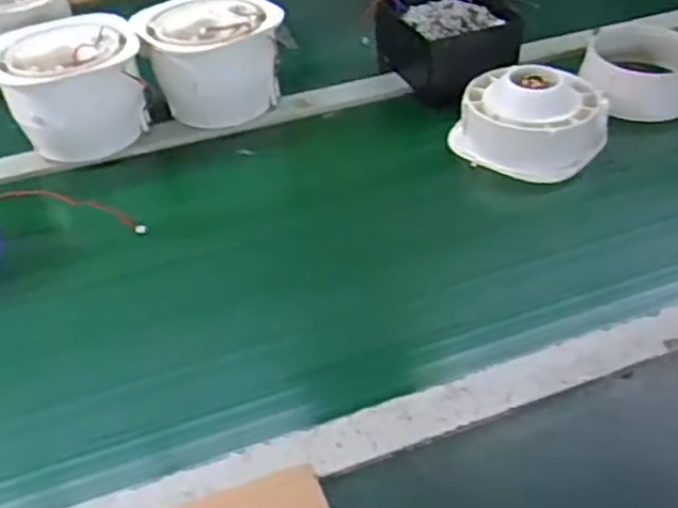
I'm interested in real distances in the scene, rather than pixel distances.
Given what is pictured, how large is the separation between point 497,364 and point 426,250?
165mm

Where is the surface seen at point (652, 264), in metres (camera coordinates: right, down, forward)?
(0.258, 0.008, 0.610)

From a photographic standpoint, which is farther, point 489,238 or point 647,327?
point 489,238

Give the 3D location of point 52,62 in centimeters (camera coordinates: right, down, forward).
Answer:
(-27.6, -18.5, 73.6)

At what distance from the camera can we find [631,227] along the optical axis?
0.656 meters

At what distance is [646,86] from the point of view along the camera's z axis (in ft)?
2.498

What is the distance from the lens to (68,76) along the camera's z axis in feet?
2.305

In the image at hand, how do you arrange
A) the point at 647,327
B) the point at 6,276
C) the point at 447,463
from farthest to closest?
the point at 6,276 > the point at 647,327 > the point at 447,463

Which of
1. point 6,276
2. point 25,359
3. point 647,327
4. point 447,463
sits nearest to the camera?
point 447,463

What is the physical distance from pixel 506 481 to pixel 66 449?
0.971 feet

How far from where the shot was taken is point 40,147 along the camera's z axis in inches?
30.25

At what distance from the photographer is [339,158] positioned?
77.0 cm

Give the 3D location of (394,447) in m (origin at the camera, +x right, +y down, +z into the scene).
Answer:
(0.035, 0.124, 0.479)

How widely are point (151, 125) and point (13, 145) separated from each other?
150 millimetres

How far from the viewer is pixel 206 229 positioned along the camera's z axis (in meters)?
0.702

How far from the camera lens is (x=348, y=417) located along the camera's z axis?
501mm

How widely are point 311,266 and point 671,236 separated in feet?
1.025

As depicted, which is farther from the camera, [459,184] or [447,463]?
[459,184]

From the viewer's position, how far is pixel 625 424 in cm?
48.0

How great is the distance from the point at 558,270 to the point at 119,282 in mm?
377

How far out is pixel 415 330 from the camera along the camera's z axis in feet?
1.908

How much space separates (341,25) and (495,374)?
649mm

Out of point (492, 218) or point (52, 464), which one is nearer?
point (52, 464)
